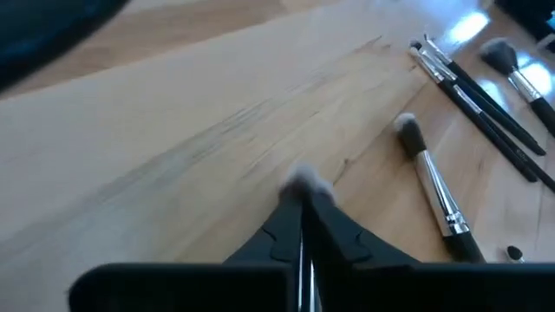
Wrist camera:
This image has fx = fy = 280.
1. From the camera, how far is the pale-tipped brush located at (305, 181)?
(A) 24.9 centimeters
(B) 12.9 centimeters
B
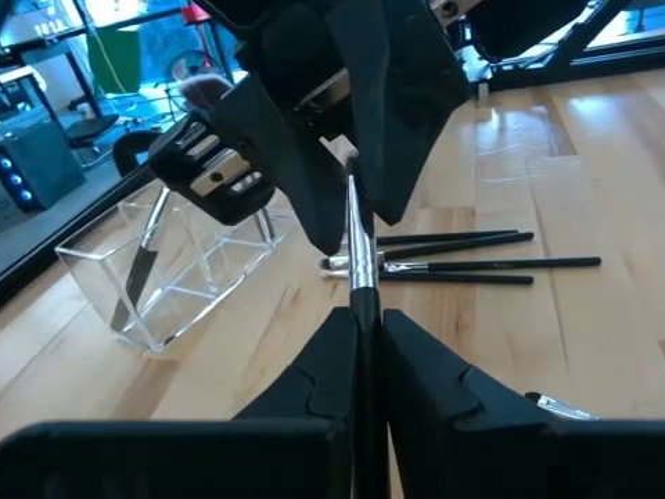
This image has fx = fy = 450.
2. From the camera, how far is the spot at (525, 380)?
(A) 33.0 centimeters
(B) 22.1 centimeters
B
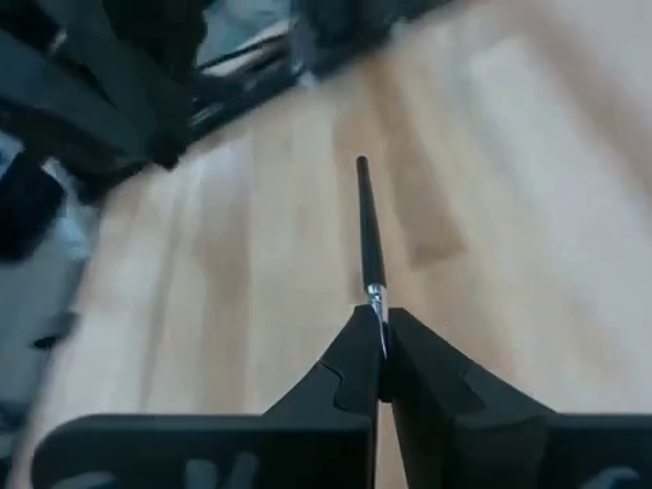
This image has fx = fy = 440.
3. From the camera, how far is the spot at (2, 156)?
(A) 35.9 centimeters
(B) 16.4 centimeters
B
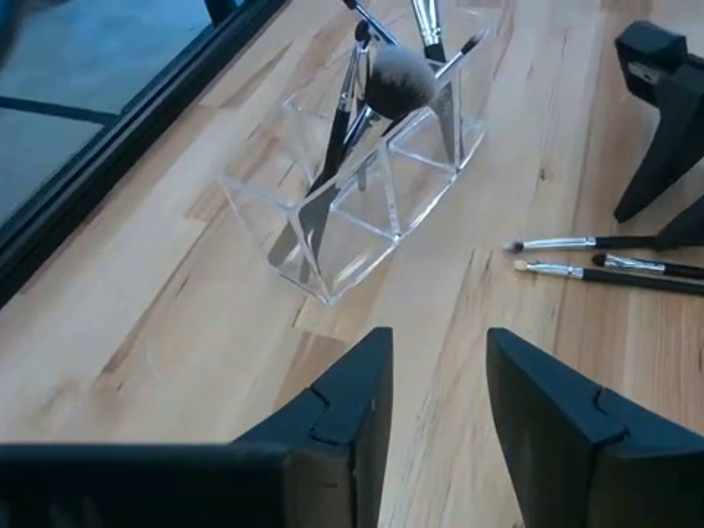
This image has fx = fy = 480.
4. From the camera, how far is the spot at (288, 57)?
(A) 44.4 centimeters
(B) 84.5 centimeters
A
